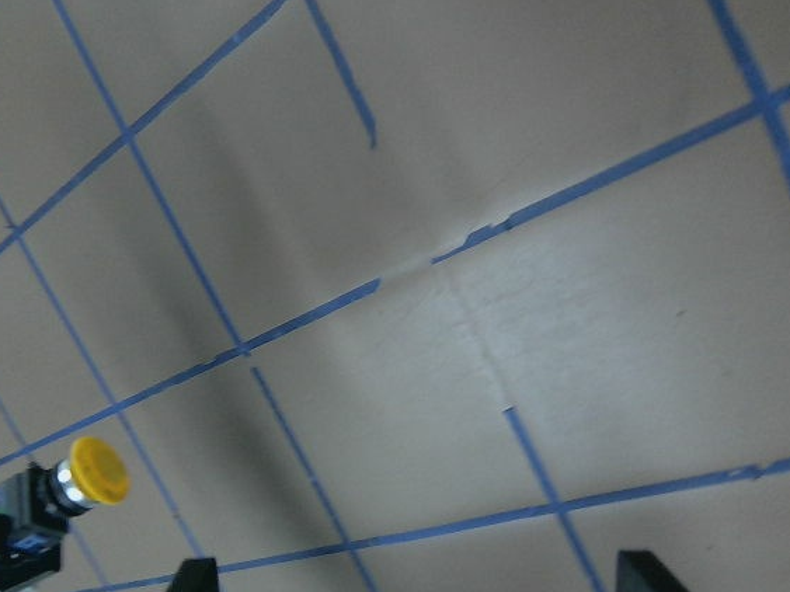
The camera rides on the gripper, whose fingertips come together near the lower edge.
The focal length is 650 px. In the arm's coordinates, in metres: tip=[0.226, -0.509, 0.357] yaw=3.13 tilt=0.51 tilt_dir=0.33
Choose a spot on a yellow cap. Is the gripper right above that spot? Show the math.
Yellow cap: pixel (96, 463)
Going straight down, the gripper lands at: (619, 285)
Error right in the image ≈ -0.274 m
Error up in the image ≈ -0.088 m
Image right, in the arm's axes = (cos(yaw), sin(yaw)) = (cos(3.13), sin(3.13)) = (-1.000, 0.012)
Image up, in the arm's axes = (-sin(yaw), cos(yaw)) = (-0.012, -1.000)
Move = error right · image right + error up · image up = -0.274 · (-1.000, 0.012) + (-0.088) · (-0.012, -1.000) = (0.275, 0.085) m
Target = tip + move = (0.226, -0.509) + (0.275, 0.085) = (0.501, -0.424) m
Length of the move = √(0.275² + 0.085²) = 0.288 m
Lined up (within 0.02 m)? 0.288 ≥ 0.02, so no
